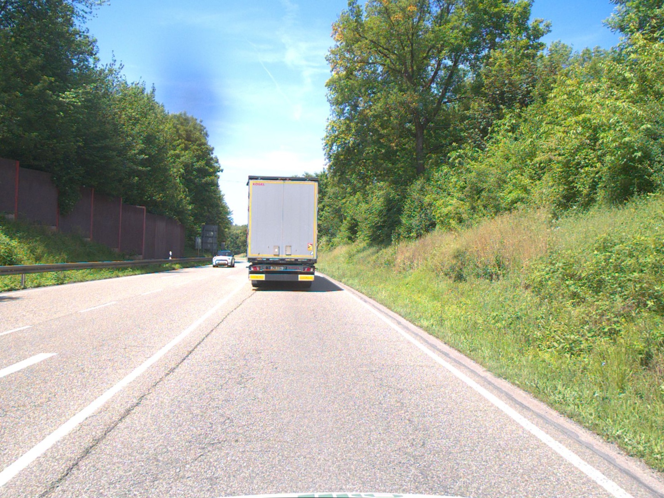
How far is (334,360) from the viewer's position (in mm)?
9374

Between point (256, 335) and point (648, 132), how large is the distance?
9187 mm

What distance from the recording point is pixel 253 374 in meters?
8.26

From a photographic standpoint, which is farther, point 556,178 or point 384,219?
point 384,219

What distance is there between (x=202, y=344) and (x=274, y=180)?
13.5 m

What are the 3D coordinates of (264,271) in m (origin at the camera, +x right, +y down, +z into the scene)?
(-2.41, 0.77, 23.82)

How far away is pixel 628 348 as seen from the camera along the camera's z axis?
8471 millimetres

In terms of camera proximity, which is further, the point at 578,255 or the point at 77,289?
the point at 77,289

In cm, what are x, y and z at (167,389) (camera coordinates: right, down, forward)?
(-175, 143, 712)

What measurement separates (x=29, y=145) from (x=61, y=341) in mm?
27611

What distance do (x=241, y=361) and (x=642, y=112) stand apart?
10514mm

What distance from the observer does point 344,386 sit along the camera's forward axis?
296 inches

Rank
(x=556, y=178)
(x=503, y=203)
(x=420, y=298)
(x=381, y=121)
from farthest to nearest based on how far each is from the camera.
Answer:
1. (x=381, y=121)
2. (x=503, y=203)
3. (x=420, y=298)
4. (x=556, y=178)

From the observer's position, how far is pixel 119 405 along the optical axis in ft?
21.0

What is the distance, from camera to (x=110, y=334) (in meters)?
11.6

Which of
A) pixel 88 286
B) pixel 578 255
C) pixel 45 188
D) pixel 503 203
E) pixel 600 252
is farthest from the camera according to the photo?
pixel 45 188

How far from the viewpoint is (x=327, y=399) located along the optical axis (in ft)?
22.9

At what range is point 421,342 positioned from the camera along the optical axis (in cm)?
1139

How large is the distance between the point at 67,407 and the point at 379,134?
38.5 m

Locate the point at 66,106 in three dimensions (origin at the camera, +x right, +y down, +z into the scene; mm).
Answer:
(-14874, -7624, 37123)

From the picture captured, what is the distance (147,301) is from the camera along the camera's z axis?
1900cm

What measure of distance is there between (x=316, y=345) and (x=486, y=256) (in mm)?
8915

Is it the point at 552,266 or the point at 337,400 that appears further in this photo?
the point at 552,266
